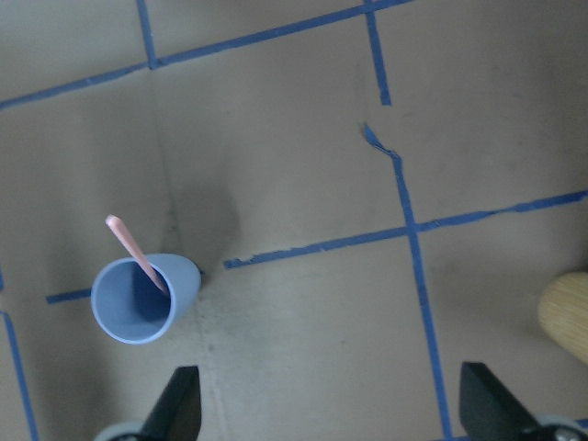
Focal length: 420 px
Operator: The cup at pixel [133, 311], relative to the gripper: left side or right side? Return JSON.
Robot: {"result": "left"}
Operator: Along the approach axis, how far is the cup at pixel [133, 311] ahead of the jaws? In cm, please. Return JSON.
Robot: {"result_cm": 27.2}
